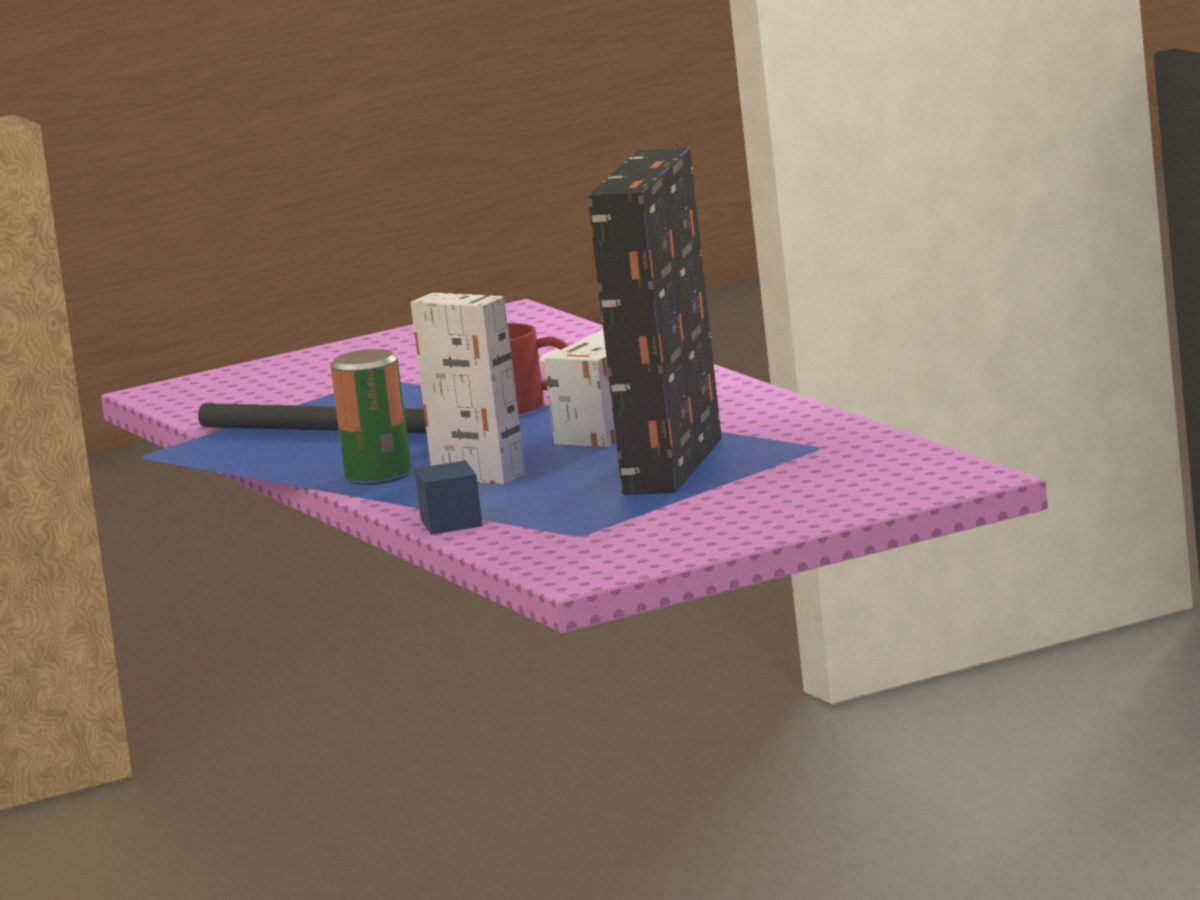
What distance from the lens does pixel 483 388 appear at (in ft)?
17.151

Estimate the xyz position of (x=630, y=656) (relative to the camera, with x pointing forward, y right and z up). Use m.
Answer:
(7.159, 0.040, -0.272)

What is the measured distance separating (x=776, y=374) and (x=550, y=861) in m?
0.753

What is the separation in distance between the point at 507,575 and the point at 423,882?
1496mm

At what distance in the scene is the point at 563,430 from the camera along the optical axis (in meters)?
5.360

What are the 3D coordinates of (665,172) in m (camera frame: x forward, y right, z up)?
(5.155, 0.062, 0.263)

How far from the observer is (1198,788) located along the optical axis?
6.390 m

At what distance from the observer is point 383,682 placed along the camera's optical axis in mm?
7171

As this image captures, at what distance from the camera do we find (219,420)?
5574mm

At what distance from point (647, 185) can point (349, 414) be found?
0.404m

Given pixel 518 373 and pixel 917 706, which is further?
pixel 917 706

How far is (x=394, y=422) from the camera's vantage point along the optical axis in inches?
208.28

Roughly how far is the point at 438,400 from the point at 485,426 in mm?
58

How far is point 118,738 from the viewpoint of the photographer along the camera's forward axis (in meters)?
6.870

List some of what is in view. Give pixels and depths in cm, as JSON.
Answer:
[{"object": "can", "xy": [371, 416], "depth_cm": 527.9}]

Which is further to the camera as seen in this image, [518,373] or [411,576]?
[411,576]

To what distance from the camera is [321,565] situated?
775.7 cm

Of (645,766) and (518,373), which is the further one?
(645,766)
